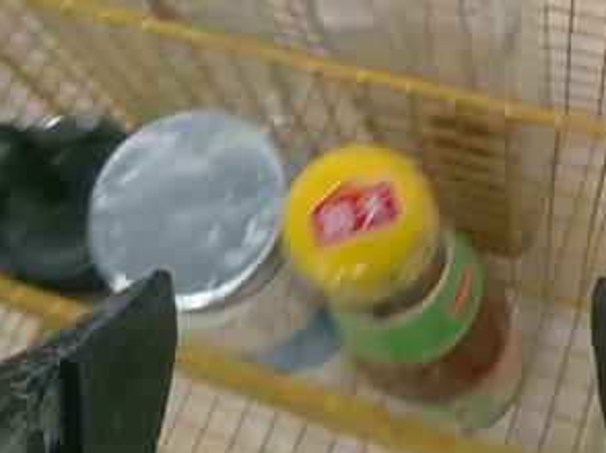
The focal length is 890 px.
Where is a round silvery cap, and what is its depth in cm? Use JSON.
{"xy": [190, 184], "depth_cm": 24.2}
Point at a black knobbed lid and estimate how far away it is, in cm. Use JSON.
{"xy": [44, 159], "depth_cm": 26.6}
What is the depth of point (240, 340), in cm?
25.9
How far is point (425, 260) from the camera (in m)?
0.196
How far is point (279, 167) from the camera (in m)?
0.241
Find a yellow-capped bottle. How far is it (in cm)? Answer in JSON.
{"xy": [396, 268], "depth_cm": 18.7}
